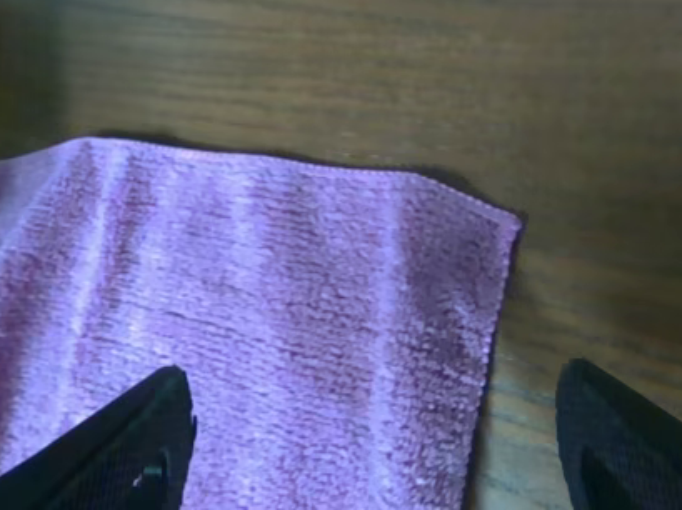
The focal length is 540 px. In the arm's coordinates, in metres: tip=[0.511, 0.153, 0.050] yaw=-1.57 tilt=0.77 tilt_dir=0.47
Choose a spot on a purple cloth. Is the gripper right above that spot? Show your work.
Purple cloth: pixel (295, 277)
Where the gripper would land: (447, 383)
Gap right in the picture ≈ -0.049 m
Gap up in the picture ≈ 0.030 m
Picture right, in the arm's axes = (cos(yaw), sin(yaw)) = (cos(-1.57), sin(-1.57)) = (0.001, -1.000)
Picture up, in the arm's axes = (-sin(yaw), cos(yaw)) = (1.000, 0.001)
Move = gap right · picture right + gap up · picture up = -0.049 · (0.001, -1.000) + 0.030 · (1.000, 0.001) = (0.030, 0.049) m
New position = tip + move = (0.511, 0.153) + (0.030, 0.049) = (0.541, 0.202) m
Length of the move = √(0.030² + 0.049²) = 0.057 m
Lined up (within 0.02 m)? 0.057 ≥ 0.02, so no
